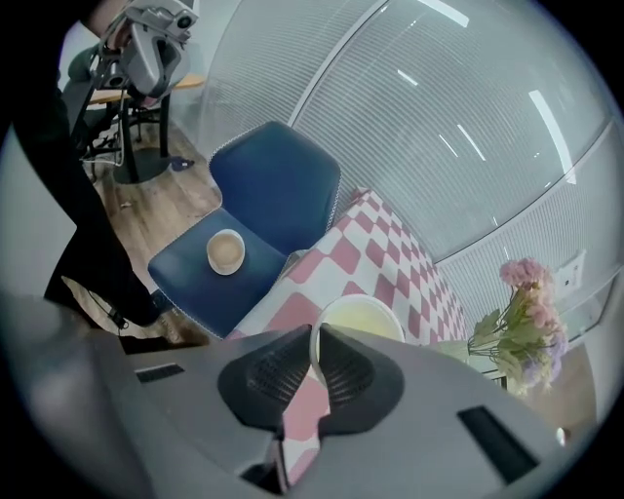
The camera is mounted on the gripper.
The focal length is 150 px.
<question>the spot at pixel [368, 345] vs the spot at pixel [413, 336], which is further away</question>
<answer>The spot at pixel [413, 336]</answer>
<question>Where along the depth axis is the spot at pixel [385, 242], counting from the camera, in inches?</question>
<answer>18 in</answer>
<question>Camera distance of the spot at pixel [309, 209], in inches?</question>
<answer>18 in</answer>
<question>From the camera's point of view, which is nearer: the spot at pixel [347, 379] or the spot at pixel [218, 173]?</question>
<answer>The spot at pixel [347, 379]</answer>
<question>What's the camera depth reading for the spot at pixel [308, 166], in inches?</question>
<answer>16 in</answer>
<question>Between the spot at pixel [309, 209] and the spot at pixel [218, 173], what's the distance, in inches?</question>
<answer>14 in</answer>
